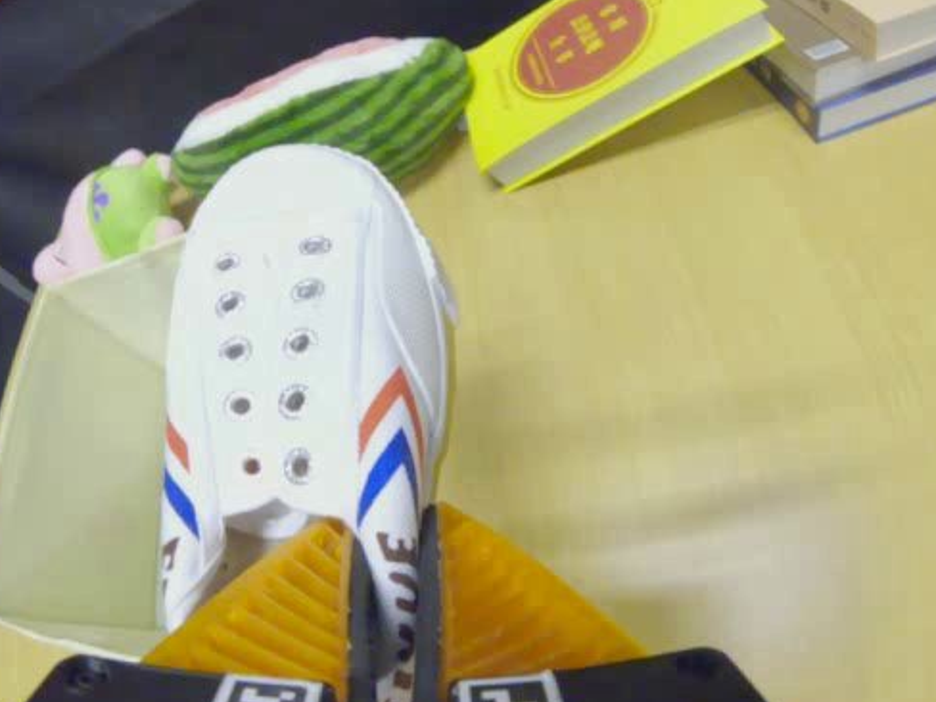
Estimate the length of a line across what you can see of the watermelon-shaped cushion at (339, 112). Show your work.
Physical size: about 24.4 cm
Opposite edges: (191, 124), (464, 103)
Size in pixels = sqrt((464 - 191)^2 + (124 - 103)^2) = 274 px
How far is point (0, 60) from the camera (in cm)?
69.8
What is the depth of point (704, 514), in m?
0.28
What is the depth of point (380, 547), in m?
0.12
